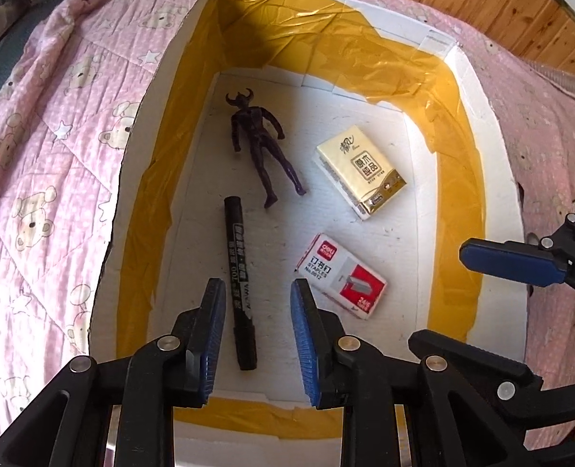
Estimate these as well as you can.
Checking: how far is the white foam box located at column 493, row 162 from my camera right now (metres)?

About 0.169 meters.

From the black marker pen located at column 240, row 282, how far is the surface at column 22, row 287 (metres)?

Somewhere around 0.205 meters.

Looking at this photo, what's the depth of the black marker pen located at column 240, row 282 (metres)?

Approximately 0.211 meters.

